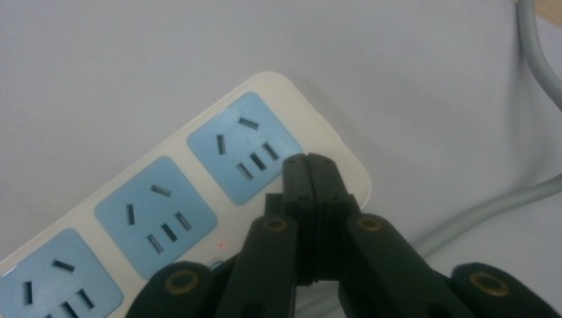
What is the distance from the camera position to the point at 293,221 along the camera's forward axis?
0.073 metres

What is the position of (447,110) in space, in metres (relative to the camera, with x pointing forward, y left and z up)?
(0.156, -0.091, 0.026)

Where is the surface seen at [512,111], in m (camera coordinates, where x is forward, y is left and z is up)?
(0.159, -0.129, 0.026)

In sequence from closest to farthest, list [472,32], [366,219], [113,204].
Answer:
1. [366,219]
2. [113,204]
3. [472,32]

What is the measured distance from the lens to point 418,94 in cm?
15.6

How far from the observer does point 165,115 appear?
14.3cm

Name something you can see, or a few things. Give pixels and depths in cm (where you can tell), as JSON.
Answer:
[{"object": "small red light", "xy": [222, 244], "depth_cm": 10.8}, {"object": "grey cable", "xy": [537, 62]}]

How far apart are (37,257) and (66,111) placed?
0.072 metres

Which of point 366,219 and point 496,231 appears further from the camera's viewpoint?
point 496,231

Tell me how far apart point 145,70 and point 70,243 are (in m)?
0.087

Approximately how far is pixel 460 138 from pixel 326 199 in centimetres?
11.6

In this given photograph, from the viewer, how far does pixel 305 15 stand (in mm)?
158

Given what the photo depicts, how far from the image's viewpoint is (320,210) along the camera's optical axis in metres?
0.076

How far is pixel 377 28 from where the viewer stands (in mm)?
160

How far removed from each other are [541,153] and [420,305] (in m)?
0.163

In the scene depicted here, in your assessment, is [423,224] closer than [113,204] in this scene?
No

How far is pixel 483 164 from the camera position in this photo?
0.501ft

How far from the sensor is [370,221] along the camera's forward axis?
0.239 ft
